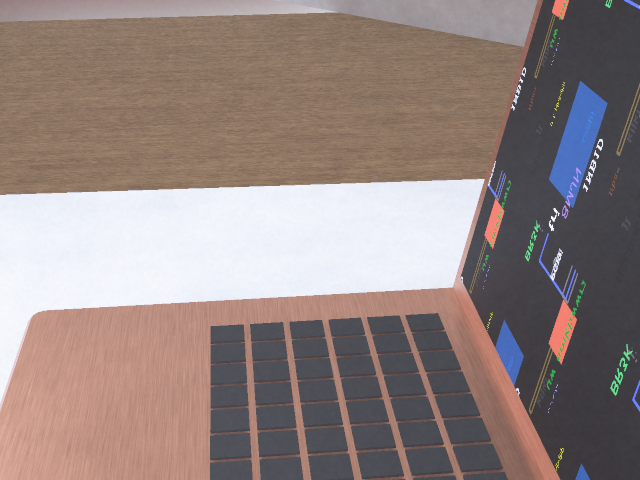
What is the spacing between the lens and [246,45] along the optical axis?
394.7cm

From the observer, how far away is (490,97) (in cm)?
326.1

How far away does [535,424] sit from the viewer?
1.395ft

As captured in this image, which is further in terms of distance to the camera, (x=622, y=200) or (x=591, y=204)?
(x=591, y=204)

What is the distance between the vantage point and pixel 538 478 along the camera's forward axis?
41.0 centimetres

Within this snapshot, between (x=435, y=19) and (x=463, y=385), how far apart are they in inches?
148.05

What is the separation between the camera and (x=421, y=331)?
0.519 metres

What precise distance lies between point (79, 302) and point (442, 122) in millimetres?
2526

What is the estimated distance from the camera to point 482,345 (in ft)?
1.652

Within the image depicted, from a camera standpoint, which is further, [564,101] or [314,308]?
[314,308]

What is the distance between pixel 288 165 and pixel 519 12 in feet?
4.836

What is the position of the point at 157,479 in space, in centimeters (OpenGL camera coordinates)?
(-6.2, -9.1, -41.3)

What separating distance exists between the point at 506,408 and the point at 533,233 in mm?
75

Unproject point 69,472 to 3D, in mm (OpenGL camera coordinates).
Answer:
(-96, -89, -419)

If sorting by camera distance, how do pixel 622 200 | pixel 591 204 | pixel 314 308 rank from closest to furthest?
pixel 622 200
pixel 591 204
pixel 314 308

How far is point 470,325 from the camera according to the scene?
0.524 m

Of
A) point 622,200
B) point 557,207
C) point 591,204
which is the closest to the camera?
point 622,200

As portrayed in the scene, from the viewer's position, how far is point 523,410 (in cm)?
44.1

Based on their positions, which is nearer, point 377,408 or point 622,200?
point 622,200

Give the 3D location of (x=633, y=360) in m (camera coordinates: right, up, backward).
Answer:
(0.102, -0.039, -0.354)

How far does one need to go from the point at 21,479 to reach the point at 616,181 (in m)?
0.248

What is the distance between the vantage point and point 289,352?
50.2 centimetres

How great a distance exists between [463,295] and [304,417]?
0.131 meters
